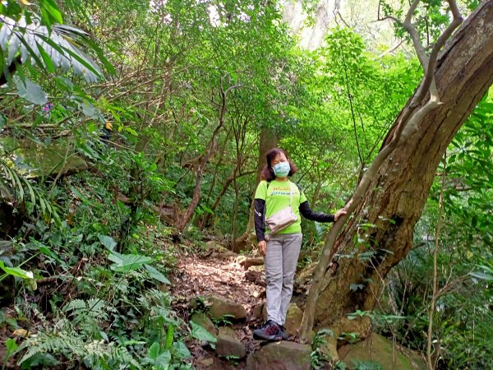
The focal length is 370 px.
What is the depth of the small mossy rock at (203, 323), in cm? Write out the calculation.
Opposite edges: (192, 314), (217, 332)
True size ~ 28.6 cm
Size in the image = sqrt((217 - 192)**2 + (332 - 314)**2) = 31 px
Depth = focal length * true size / size in the image = 370 * 28.6 / 31 = 341.4 cm
